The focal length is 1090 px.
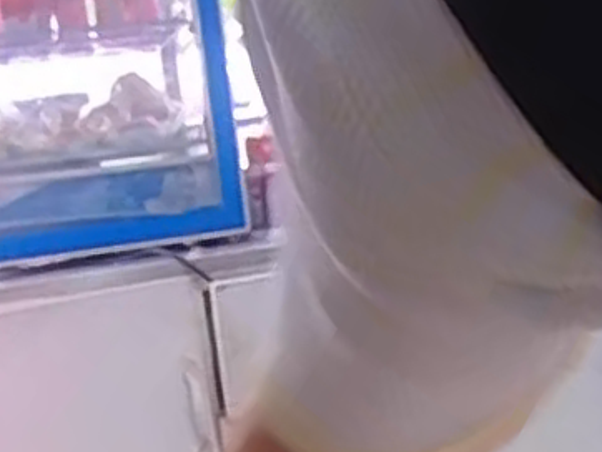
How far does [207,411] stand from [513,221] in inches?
53.22

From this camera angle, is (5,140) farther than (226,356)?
Yes

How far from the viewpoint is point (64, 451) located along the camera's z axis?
1.540 meters

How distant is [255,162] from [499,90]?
5.677 feet

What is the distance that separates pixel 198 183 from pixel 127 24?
0.451 metres

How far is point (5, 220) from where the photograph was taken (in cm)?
179.3

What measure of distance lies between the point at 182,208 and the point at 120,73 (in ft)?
1.336

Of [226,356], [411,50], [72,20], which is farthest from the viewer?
[72,20]

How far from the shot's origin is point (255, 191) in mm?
1894

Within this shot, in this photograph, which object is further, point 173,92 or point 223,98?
point 173,92

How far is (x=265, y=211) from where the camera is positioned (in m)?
1.897

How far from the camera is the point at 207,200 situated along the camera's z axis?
1823 mm

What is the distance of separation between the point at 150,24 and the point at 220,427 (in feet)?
3.032

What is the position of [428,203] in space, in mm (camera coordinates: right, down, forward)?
(26, -5, 224)

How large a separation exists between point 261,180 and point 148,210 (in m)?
0.211

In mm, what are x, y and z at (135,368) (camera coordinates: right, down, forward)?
(-245, 210, 1619)

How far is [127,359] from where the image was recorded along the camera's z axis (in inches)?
62.97

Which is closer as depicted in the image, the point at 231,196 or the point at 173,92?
the point at 231,196

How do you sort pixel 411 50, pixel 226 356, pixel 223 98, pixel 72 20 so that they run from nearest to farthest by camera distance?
pixel 411 50 < pixel 226 356 < pixel 223 98 < pixel 72 20

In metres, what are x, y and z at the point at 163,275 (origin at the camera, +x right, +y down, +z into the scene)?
(-0.204, 0.073, 1.618)

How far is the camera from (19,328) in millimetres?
1470

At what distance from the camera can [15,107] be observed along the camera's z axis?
1931mm

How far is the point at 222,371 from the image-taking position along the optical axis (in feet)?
5.014
